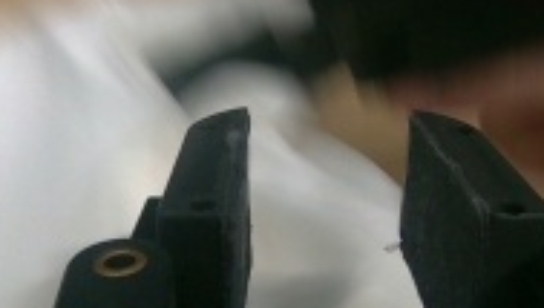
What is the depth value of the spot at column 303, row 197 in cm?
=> 23.0cm
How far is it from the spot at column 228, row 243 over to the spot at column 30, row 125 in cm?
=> 17.7cm
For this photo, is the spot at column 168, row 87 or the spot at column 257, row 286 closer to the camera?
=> The spot at column 257, row 286
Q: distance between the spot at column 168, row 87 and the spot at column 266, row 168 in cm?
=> 5.4cm
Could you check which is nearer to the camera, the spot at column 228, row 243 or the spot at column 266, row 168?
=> The spot at column 228, row 243
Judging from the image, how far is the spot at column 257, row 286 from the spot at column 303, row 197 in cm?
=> 4.0cm
